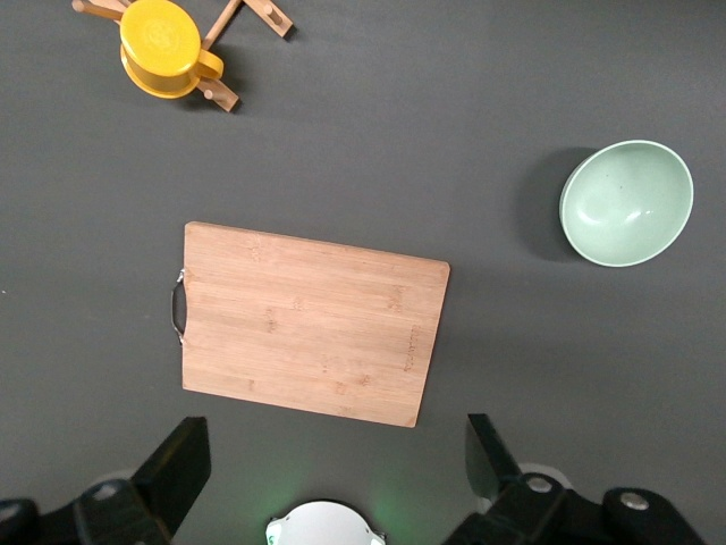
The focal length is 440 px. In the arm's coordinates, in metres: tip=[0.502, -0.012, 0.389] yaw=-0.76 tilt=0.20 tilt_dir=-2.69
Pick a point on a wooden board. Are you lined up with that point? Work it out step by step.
Wooden board: at (301, 324)
Going straight down, the gripper lands at: (380, 238)
Error right in the picture: about -0.105 m
Error up in the picture: about -0.109 m
Picture right, in the arm's axes = (cos(yaw), sin(yaw)) = (cos(-0.76), sin(-0.76)) = (0.725, -0.689)
Picture up, in the arm's axes = (-sin(yaw), cos(yaw)) = (0.689, 0.725)
Move = error right * picture right + error up * picture up = -0.105 * (0.725, -0.689) + (-0.109) * (0.689, 0.725) = (-0.151, -0.007) m
Target = tip + move = (0.502, -0.012) + (-0.151, -0.007) = (0.351, -0.019) m
Length of the move = sqrt((-0.151)^2 + (-0.007)^2) = 0.151 m
Lined up (within 0.02 m)? 0.151 >= 0.02, so no
